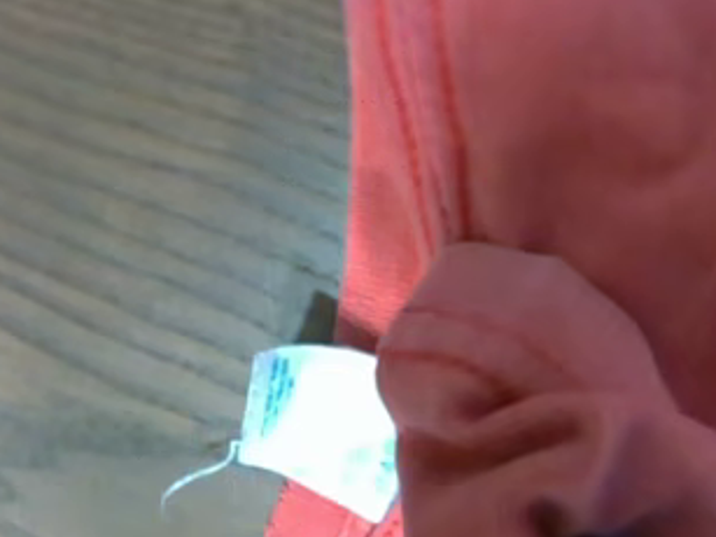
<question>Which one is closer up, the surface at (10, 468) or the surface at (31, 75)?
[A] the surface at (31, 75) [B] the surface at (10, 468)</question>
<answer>[A] the surface at (31, 75)</answer>
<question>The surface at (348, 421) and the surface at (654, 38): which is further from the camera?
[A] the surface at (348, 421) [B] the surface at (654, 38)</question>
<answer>[A] the surface at (348, 421)</answer>
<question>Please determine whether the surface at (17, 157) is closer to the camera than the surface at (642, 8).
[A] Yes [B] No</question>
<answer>[B] No</answer>
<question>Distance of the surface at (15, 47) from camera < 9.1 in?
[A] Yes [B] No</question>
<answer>[A] Yes</answer>
